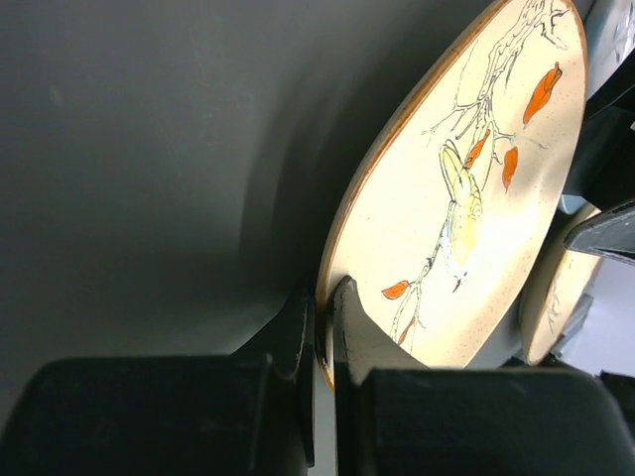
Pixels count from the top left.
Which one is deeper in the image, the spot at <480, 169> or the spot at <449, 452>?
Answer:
spot at <480, 169>
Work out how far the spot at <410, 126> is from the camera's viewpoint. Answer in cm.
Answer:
14.3
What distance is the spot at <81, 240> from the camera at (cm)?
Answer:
8.9
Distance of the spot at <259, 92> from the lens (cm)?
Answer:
10.8
